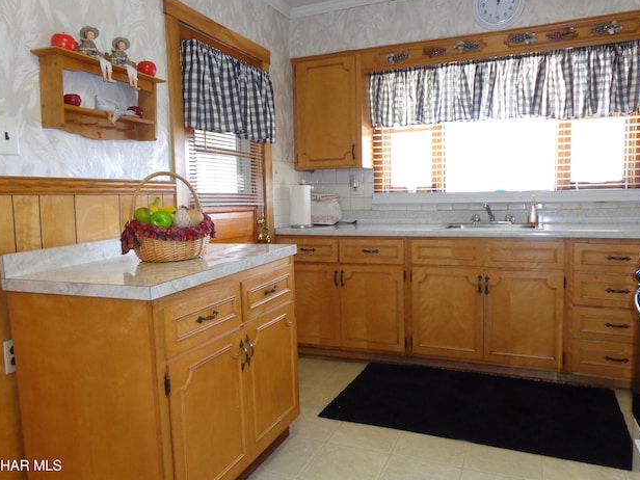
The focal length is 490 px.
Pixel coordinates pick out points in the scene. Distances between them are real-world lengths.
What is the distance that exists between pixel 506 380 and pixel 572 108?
5.80 feet

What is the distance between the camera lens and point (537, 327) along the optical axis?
2.90 meters

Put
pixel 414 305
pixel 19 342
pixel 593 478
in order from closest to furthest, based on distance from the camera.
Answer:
pixel 19 342 < pixel 593 478 < pixel 414 305

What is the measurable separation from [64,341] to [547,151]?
123 inches

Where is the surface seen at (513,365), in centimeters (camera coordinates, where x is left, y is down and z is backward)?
(-117, 76, -295)

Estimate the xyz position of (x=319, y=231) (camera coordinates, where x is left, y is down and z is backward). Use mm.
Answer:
(3, -60, -3316)

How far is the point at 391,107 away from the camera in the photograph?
3593mm

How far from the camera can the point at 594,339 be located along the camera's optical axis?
2.78 metres

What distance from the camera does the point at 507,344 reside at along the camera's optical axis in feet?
9.71

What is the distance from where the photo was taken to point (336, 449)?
2242mm

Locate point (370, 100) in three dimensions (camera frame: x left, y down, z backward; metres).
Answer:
(-0.38, -1.05, -3.67)

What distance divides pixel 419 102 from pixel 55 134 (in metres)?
2.45

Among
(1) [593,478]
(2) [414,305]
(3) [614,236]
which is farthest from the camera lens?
(2) [414,305]

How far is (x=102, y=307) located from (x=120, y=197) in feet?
2.63

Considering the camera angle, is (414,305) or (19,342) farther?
(414,305)

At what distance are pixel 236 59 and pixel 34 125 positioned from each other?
1484 millimetres

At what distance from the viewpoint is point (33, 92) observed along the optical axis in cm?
178

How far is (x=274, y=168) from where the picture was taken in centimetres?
352

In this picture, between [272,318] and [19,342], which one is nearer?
[19,342]

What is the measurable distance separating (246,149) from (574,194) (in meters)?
2.20

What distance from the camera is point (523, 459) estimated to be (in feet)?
6.93

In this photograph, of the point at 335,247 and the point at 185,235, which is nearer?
the point at 185,235

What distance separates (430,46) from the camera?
3.41m
